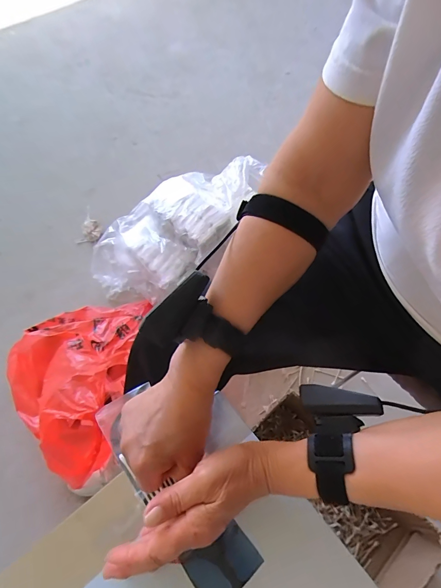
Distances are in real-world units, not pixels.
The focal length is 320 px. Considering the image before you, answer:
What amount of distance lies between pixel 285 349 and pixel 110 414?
211 millimetres

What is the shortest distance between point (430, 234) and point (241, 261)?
139mm

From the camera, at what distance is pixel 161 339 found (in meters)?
0.269

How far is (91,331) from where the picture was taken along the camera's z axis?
30.64 inches

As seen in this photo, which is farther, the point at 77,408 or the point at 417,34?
the point at 77,408

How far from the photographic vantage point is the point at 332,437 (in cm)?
26.0

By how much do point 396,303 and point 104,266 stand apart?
756mm

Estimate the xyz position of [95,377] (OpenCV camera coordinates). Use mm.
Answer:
(-241, 160, 619)

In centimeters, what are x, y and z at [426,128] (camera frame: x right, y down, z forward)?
(11.1, -8.9, 17.3)

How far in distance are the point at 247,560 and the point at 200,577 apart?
4.5 centimetres

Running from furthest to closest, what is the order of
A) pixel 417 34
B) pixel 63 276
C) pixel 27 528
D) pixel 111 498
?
pixel 63 276, pixel 27 528, pixel 111 498, pixel 417 34

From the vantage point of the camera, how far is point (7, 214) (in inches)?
44.75

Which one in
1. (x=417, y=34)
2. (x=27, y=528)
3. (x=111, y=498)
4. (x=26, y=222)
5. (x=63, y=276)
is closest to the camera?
(x=417, y=34)

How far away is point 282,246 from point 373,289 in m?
0.153

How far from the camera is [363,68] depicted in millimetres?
194

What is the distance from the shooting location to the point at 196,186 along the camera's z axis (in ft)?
2.698

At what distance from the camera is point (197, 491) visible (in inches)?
9.94

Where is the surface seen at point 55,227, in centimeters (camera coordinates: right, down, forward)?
(-56.8, -23.0, 111.0)

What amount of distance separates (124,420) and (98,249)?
664mm

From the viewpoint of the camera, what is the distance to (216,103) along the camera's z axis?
4.344ft

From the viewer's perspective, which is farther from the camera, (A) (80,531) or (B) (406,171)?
(A) (80,531)

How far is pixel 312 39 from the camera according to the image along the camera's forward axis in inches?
51.64

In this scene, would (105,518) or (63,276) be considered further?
(63,276)
